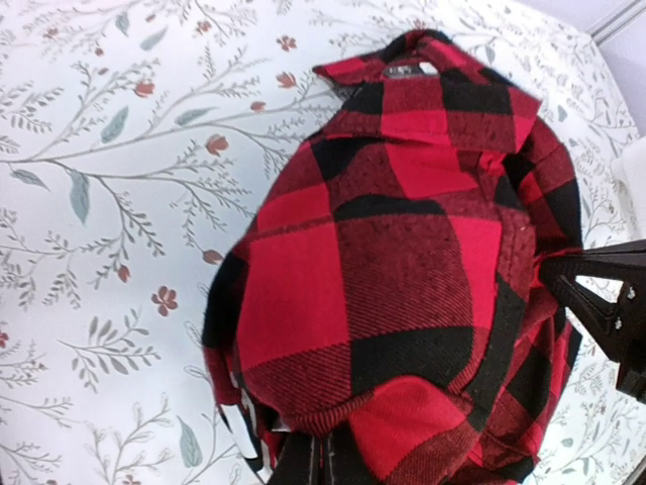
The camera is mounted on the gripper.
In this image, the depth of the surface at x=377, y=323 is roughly 8.8 cm.
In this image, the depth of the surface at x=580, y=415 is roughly 25.0 cm.
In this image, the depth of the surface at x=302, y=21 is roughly 25.6 cm.
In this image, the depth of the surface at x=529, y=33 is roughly 35.3 cm.
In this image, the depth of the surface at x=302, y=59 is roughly 24.6 cm.
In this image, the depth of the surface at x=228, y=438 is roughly 18.0 cm.
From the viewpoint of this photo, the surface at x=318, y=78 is 24.6 cm away.
